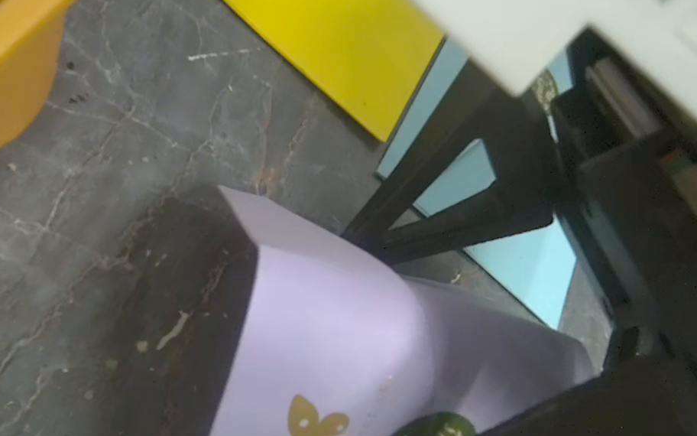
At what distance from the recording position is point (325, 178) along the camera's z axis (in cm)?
20.0

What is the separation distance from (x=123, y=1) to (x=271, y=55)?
5.2 centimetres

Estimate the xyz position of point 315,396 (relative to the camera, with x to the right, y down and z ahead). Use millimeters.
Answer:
(-9, 44, 129)

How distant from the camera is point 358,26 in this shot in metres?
0.234

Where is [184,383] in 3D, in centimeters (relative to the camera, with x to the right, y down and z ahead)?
(-5.0, 4.7, 15.0)

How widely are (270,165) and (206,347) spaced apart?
0.216 feet

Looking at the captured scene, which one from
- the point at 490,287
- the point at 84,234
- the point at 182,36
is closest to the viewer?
the point at 84,234

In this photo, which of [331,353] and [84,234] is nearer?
[331,353]

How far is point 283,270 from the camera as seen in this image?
12.6 centimetres

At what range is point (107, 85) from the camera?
17.1 centimetres

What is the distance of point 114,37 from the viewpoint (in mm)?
178

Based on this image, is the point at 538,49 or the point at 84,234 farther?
the point at 84,234

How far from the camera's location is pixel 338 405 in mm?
131

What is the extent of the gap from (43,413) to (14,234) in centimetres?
4.7

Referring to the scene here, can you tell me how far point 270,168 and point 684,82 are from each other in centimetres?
13.4

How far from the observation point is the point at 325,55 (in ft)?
0.722

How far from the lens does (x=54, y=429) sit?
0.130 m

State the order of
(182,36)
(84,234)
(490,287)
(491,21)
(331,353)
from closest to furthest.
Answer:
(491,21) < (331,353) < (84,234) < (182,36) < (490,287)

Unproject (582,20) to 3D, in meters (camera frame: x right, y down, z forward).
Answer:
(0.034, -0.026, 0.080)

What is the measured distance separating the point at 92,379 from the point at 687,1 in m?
0.151

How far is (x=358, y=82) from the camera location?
0.735 ft

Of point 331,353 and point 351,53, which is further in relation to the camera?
point 351,53

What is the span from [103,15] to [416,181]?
0.113m
